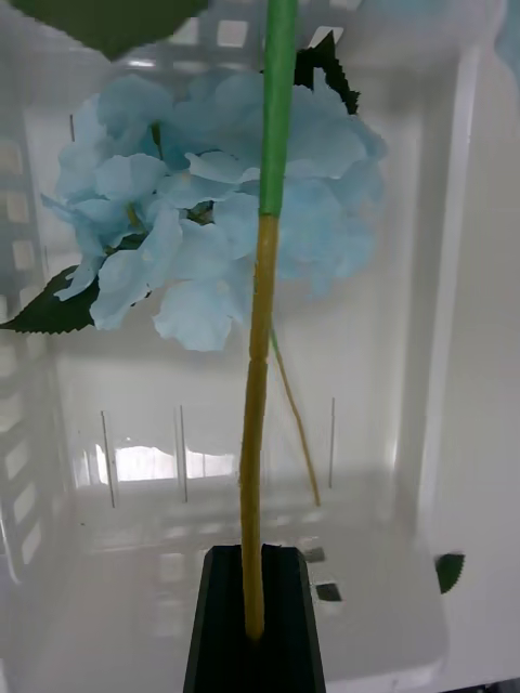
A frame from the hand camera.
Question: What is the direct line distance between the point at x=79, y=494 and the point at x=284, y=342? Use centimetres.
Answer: The vector from the point at x=79, y=494 to the point at x=284, y=342 has a length of 17.8 cm.

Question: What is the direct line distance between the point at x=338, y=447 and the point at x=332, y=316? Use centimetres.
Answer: The vector from the point at x=338, y=447 to the point at x=332, y=316 has a length of 10.2 cm.

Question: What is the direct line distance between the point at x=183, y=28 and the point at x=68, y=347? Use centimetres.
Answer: The vector from the point at x=183, y=28 to the point at x=68, y=347 has a length of 18.9 cm.

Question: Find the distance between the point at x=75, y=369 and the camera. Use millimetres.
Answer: From where the picture was taken, the point at x=75, y=369 is about 273 mm away.

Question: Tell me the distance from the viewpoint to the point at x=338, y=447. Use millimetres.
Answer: From the lens, the point at x=338, y=447 is about 321 mm away.

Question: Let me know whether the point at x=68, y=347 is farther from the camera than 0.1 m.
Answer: yes

